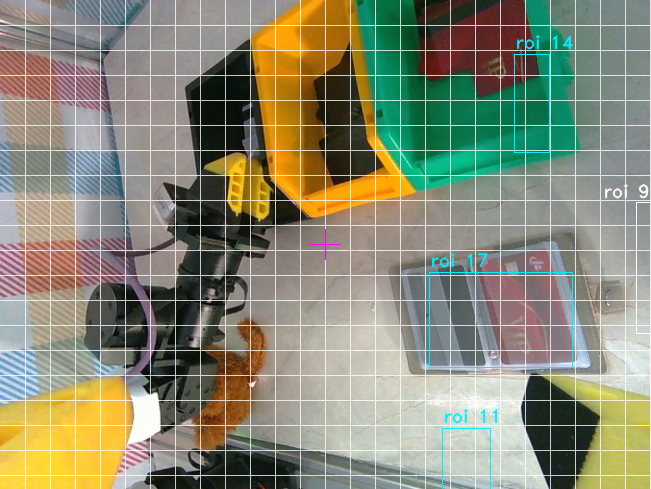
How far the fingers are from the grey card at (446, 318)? 0.279 metres
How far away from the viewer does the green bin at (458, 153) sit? 0.297 metres
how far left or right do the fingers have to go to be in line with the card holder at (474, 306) Right 0.126 metres
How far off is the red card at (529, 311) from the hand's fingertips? 0.268 metres
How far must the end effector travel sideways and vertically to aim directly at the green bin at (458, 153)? Right 0.100 metres; up 0.003 metres
